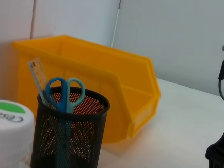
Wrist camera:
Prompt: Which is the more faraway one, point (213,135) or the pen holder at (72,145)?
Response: point (213,135)

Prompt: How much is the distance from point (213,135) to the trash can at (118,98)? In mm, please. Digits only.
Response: 247

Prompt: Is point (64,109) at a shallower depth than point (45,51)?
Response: Yes

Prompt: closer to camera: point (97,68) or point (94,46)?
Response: point (97,68)

